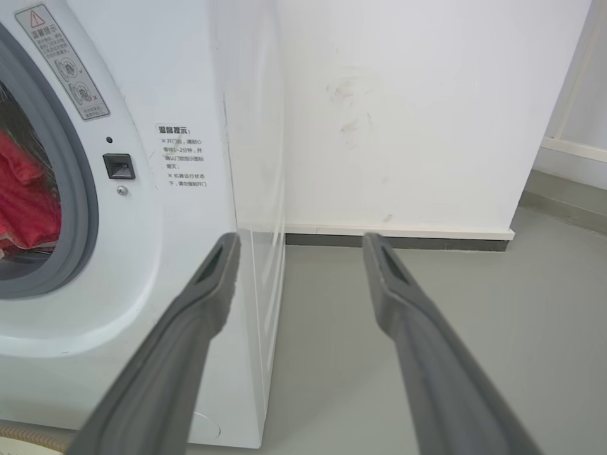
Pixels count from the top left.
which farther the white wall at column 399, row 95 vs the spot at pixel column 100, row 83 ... the white wall at column 399, row 95
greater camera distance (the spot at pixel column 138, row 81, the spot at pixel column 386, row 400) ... the spot at pixel column 386, row 400
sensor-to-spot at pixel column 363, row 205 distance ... 935 mm
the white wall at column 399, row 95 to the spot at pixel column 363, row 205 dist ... 312 mm
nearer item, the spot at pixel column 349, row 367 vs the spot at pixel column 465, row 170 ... the spot at pixel column 349, row 367
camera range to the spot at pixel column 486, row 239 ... 954 mm
